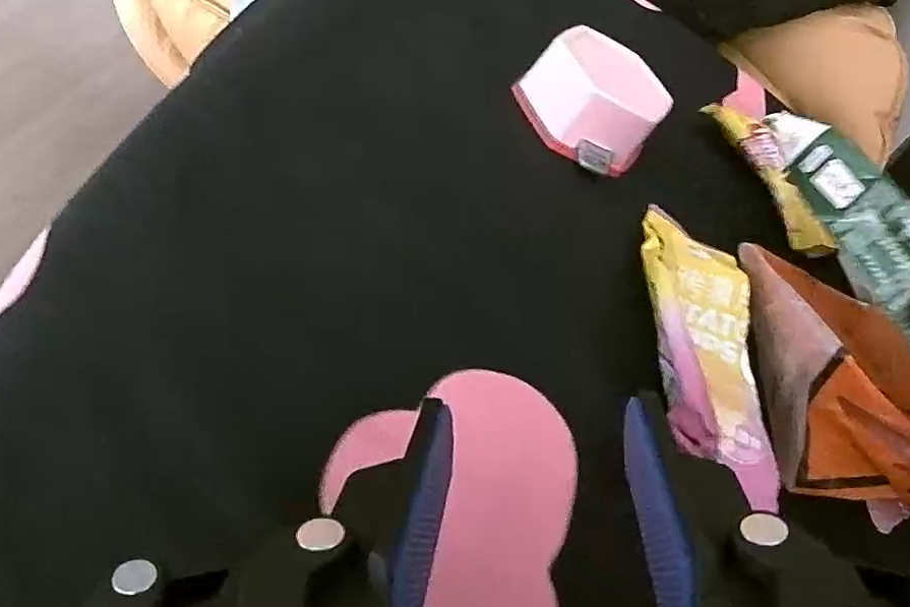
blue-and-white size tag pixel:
no blue-and-white size tag in view
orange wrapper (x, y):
(857,401)
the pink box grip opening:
59 millimeters
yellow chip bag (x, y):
(698,320)
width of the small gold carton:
not in view
